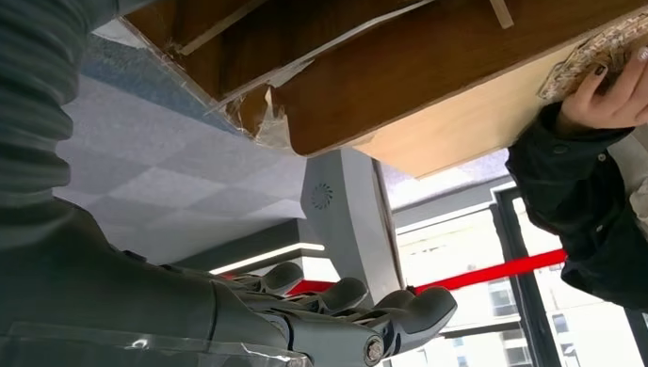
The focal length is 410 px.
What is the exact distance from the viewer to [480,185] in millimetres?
3439

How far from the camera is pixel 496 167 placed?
121.63 inches

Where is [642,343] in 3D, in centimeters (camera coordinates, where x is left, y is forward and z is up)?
(-223.8, 266.3, -112.0)

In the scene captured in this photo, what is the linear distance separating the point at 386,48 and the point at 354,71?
0.016 meters

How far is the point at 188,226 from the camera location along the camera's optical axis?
3.181 metres

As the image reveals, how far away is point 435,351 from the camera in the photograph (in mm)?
3462

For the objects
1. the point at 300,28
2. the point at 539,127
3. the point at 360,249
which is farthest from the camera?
the point at 360,249

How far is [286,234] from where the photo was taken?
135.13 inches

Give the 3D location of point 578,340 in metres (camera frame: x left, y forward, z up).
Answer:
(-1.916, 2.885, -1.180)

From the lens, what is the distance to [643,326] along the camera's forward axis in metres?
2.688

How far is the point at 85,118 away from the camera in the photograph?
1675 millimetres

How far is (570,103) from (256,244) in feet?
10.908

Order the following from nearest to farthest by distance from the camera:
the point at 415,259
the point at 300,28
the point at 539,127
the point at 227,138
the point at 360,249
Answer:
1. the point at 300,28
2. the point at 539,127
3. the point at 360,249
4. the point at 227,138
5. the point at 415,259

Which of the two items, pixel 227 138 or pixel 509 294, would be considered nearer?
pixel 227 138

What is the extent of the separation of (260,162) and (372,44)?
215.1 centimetres

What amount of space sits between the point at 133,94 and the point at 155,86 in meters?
0.105

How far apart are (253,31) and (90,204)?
2.730 meters

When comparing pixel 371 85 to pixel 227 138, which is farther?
pixel 227 138

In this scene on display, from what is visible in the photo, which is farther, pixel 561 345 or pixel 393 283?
pixel 561 345

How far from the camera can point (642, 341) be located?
2667 mm

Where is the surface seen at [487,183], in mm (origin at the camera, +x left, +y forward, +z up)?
(-1399, 3399, 3)

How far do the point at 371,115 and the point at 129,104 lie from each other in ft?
5.549

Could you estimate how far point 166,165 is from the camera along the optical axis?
2156 millimetres
